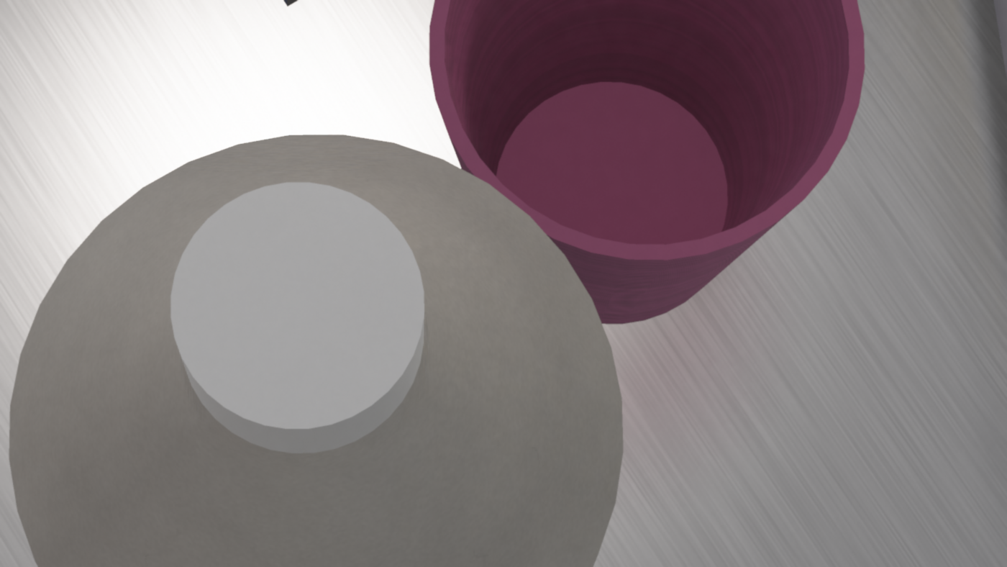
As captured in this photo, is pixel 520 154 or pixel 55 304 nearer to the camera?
pixel 55 304

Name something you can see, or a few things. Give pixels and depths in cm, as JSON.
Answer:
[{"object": "bottle", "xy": [316, 374], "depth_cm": 35.8}]

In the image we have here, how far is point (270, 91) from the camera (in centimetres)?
69.0

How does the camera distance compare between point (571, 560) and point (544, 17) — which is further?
point (544, 17)

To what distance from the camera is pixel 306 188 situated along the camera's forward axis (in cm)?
36.4

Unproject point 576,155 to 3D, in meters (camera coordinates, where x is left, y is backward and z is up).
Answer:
(-0.016, -0.685, 0.029)

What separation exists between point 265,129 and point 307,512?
309 millimetres

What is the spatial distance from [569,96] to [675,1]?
0.168ft

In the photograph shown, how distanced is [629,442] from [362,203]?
31.7 cm

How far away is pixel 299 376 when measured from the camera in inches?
14.11

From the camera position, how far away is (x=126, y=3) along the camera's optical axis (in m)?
0.69

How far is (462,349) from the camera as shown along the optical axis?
0.39 meters

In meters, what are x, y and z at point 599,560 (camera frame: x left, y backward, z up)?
(-0.021, -0.668, -0.061)

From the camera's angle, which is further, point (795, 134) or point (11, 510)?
point (11, 510)

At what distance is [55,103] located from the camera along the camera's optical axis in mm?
688

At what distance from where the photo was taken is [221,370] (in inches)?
14.10

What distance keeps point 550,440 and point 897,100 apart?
29.7 centimetres

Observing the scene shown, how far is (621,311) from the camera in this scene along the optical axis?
65.6 cm
